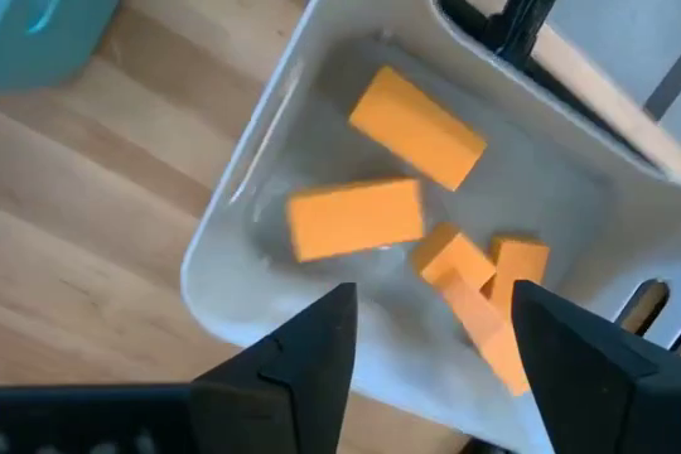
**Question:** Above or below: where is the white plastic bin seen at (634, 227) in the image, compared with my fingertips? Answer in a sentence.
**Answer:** In the image, the white plastic bin seen at (634, 227) is above the fingertips.

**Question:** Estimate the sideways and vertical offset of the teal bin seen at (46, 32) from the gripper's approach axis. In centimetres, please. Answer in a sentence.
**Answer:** To line the gripper up with the teal bin seen at (46, 32) in its own frame, it should move 13.2 centimetres left and 7.0 centimetres up.

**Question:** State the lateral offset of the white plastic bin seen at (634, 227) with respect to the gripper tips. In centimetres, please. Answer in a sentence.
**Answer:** The left/right displacement of the white plastic bin seen at (634, 227) relative to the tool tip is 11.8 centimetres right.

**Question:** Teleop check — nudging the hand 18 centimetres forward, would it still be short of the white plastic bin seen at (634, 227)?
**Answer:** nope

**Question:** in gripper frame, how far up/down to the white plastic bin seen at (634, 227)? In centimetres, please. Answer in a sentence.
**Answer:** The TCP, moving up or down in the gripper's own frame to center on the white plastic bin seen at (634, 227), needs to go 2.2 centimetres down.

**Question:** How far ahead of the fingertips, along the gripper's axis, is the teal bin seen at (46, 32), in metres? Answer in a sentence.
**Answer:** The approach-axis offset between the TCP and the teal bin seen at (46, 32) is 0.057 metres.

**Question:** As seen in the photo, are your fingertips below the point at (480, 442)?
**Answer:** Nope.

